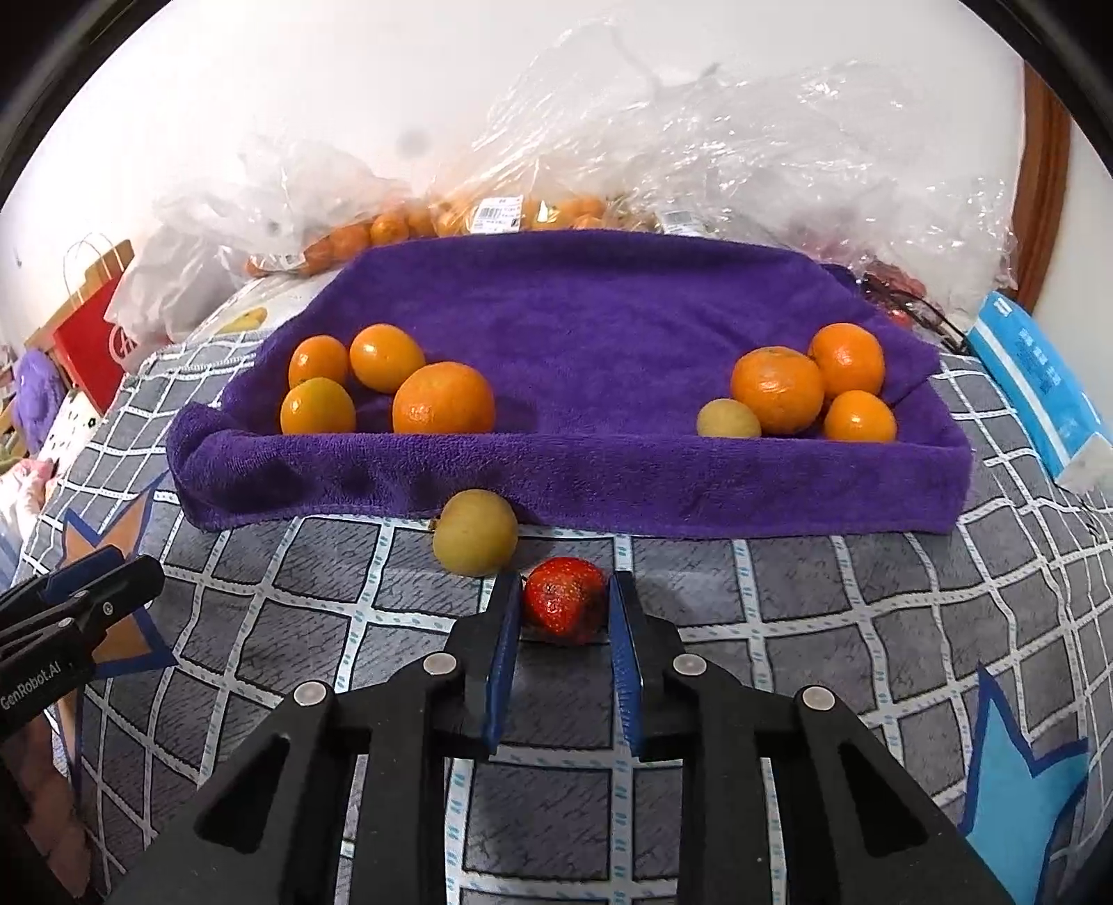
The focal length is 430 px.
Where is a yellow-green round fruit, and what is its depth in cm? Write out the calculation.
Pixel: (475, 530)
Edge pixels: (473, 577), (477, 490)
Span in pixels = √((477 - 473)² + (577 - 490)²) = 87 px
True span ≈ 2.7 cm
Depth = focal length · true span / span in pixels = 430 · 2.7 / 87 = 13.3 cm
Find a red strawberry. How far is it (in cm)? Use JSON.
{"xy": [563, 608], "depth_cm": 10.8}
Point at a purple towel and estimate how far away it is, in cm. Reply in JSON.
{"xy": [592, 326], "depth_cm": 22.8}
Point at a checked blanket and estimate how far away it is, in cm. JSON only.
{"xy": [765, 592], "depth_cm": 12.7}
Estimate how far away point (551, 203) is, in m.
0.313
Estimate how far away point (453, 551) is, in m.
0.124
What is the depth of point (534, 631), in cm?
11.5
